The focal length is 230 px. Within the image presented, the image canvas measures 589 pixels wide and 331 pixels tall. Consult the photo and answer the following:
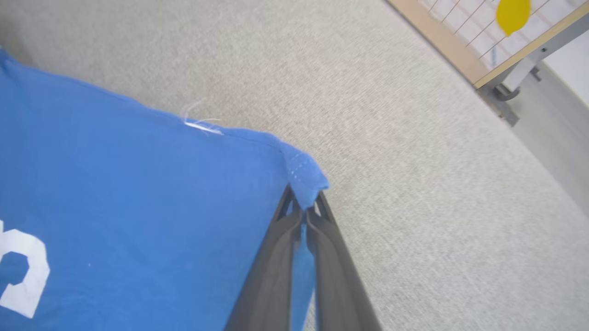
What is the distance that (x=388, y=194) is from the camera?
195mm

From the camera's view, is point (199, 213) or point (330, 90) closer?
point (199, 213)

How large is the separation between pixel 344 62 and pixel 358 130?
7.2 centimetres

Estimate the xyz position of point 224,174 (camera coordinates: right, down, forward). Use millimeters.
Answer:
(-52, 7, 169)

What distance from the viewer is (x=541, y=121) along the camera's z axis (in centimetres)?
69.9

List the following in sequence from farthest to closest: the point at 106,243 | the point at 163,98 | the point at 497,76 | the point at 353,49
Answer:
the point at 497,76
the point at 353,49
the point at 163,98
the point at 106,243

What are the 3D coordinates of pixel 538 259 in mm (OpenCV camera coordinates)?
(228, 88, 202)

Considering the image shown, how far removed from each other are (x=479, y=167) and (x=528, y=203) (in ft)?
0.207

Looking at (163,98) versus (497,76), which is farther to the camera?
(497,76)

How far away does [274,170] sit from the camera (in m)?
0.170

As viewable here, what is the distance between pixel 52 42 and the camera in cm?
19.8

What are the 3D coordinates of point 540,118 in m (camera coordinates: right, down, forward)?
(0.791, -0.152, 0.700)

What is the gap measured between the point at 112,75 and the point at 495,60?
0.835 m

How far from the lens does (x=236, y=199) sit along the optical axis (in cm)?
16.6

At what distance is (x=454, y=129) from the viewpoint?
224mm

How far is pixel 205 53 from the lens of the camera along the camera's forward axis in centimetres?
20.6

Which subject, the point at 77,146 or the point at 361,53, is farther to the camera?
the point at 361,53

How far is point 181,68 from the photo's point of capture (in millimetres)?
200

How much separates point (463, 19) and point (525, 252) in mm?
666

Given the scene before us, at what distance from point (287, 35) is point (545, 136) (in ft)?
3.049

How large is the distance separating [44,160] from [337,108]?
0.232m

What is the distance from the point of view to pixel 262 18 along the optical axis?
22.3 cm

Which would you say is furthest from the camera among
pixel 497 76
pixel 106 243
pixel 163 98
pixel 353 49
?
pixel 497 76
